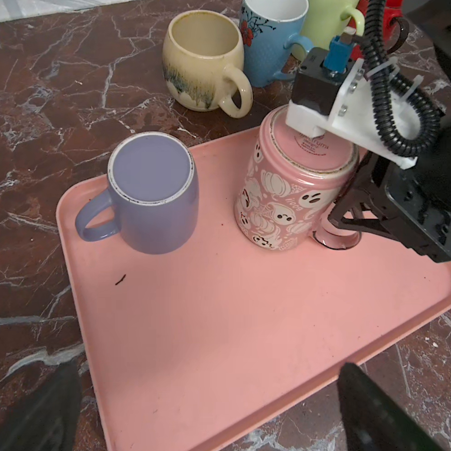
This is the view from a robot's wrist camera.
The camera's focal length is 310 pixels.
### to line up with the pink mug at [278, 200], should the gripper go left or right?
Right.

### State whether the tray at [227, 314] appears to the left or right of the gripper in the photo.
Right.

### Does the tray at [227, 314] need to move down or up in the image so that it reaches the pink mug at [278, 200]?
Up.

